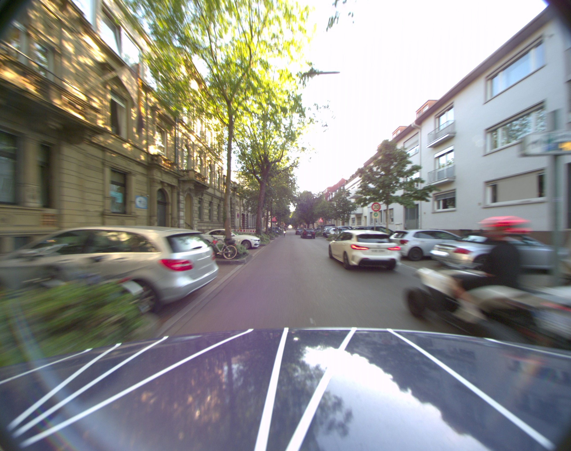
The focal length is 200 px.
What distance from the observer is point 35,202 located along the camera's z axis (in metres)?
6.65

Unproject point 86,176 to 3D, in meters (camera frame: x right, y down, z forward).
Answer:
(-8.42, -2.17, 8.44)

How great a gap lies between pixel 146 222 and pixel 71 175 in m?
4.64

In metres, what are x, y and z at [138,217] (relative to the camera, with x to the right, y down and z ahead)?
(-8.37, -0.57, 11.32)

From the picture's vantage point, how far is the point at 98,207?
898cm

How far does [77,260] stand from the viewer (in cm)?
345

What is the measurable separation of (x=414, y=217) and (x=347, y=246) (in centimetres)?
1686

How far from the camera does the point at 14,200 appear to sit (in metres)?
6.56

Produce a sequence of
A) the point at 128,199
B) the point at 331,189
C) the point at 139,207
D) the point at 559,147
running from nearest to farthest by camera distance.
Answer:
the point at 559,147, the point at 128,199, the point at 139,207, the point at 331,189

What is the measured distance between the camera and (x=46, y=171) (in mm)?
7272

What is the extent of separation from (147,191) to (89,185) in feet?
11.1

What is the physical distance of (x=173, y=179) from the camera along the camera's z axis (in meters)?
14.0

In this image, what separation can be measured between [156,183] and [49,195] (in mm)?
5352

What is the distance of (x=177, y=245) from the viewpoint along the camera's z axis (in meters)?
3.71

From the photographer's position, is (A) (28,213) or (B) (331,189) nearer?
(A) (28,213)

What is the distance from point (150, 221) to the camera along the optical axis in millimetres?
11997

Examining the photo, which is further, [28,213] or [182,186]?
[182,186]

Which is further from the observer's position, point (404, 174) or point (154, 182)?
point (154, 182)

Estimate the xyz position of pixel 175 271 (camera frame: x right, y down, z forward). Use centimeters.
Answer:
(-192, 75, 346)

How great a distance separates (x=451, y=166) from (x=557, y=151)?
11.4 m

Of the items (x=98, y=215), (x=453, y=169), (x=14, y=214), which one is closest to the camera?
(x=14, y=214)

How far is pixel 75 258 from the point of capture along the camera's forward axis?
132 inches

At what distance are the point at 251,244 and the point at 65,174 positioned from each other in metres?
8.97
